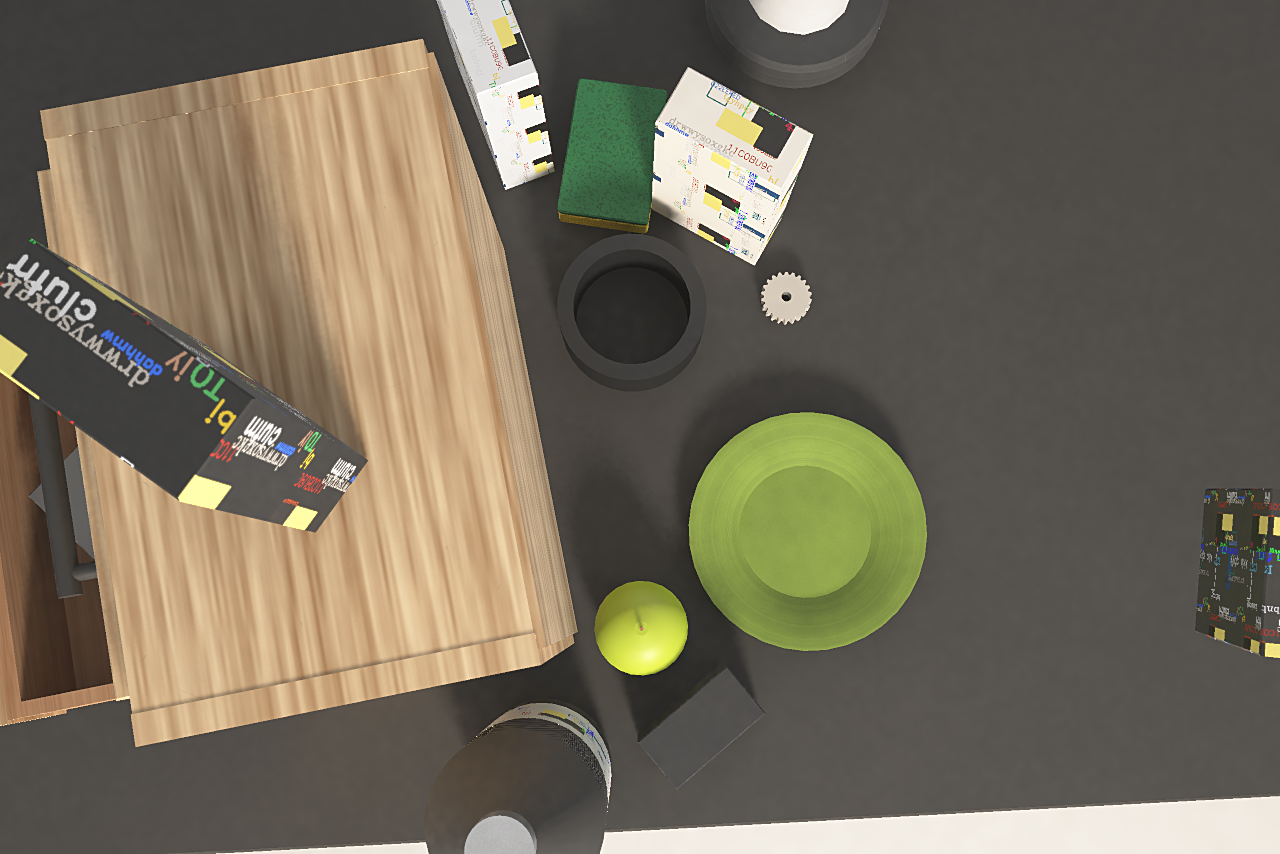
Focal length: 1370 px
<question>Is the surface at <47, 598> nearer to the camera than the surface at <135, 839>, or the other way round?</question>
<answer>the surface at <47, 598></answer>
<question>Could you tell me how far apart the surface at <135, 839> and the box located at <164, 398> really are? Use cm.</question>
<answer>58.5 centimeters</answer>
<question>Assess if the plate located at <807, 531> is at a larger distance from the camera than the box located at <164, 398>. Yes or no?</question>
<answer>yes</answer>
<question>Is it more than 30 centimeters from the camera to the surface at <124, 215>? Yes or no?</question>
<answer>yes</answer>
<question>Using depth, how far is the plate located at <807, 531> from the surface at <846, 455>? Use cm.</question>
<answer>5.7 centimeters</answer>
